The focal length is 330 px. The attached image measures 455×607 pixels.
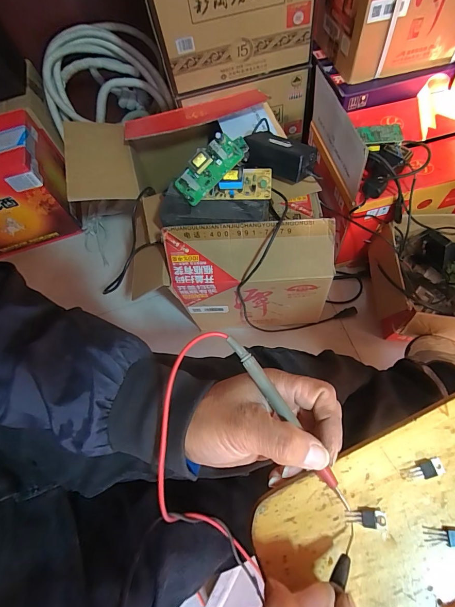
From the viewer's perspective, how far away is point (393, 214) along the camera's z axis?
2.298 ft

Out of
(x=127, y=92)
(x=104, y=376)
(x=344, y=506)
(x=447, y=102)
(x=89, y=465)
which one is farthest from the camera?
(x=127, y=92)

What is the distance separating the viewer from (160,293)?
93.6cm

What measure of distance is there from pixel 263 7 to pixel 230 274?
0.627m

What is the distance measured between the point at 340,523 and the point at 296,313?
0.563 meters

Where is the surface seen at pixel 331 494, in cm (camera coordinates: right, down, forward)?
(7.6, 13.3, 24.3)

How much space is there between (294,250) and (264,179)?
14.7 centimetres

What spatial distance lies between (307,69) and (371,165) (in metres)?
0.387

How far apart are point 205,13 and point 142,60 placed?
404 millimetres

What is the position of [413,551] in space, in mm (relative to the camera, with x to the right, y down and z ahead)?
(124, 161, 225)

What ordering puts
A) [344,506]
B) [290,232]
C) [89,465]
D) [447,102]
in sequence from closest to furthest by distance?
[344,506] → [89,465] → [290,232] → [447,102]

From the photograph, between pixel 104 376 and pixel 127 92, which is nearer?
pixel 104 376

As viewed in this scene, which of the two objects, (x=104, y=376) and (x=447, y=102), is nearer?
(x=104, y=376)

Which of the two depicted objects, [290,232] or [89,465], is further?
[290,232]

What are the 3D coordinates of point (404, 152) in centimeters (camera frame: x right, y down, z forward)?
(39.2, -33.6, 65.5)

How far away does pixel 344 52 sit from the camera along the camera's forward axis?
70.7 centimetres

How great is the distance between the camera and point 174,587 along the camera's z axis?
0.387 meters

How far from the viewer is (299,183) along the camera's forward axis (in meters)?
0.668

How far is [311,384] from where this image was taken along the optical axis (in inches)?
10.19

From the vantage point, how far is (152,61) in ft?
3.220

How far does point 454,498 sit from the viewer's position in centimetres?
23.1

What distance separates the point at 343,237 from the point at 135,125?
0.585m

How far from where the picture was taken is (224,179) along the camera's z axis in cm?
56.1
